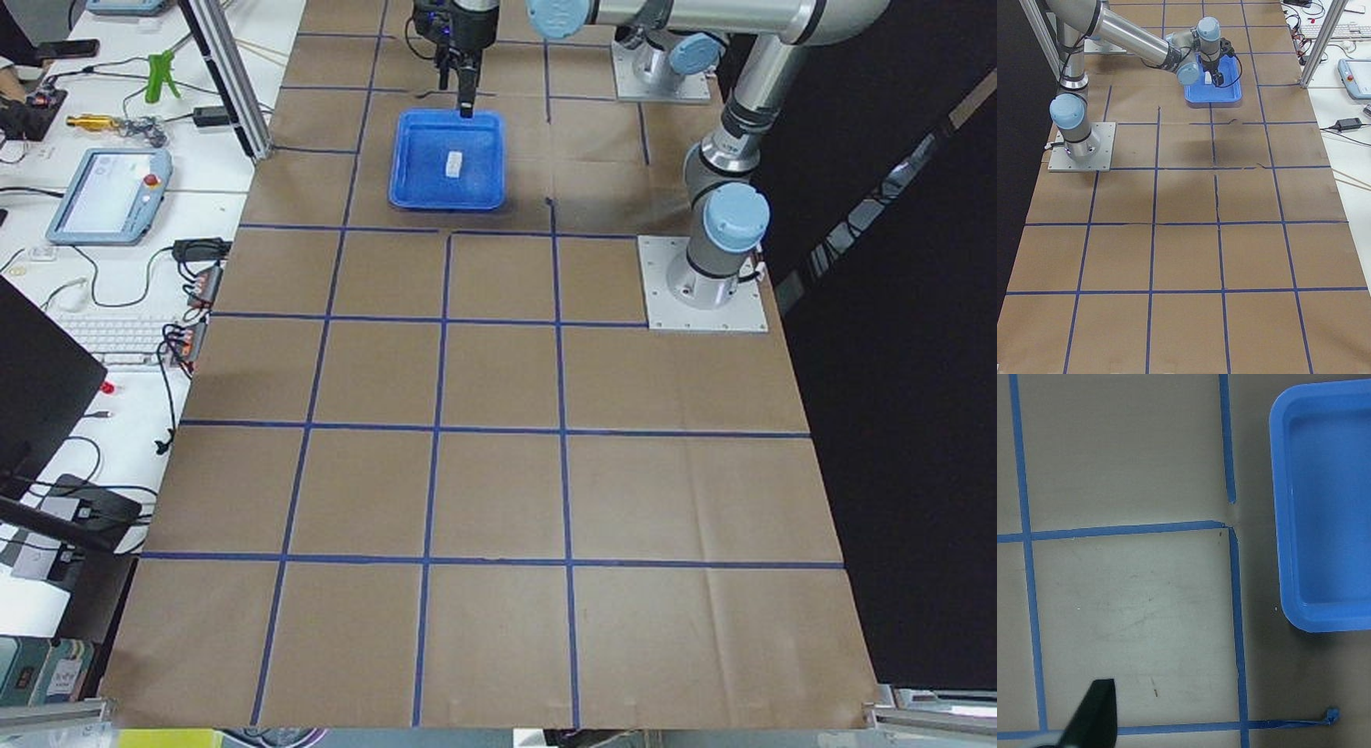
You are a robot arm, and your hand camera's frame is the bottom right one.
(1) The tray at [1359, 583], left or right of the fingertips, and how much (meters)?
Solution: 0.15 meters to the right
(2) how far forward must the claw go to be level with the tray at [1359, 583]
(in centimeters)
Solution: 33 centimeters
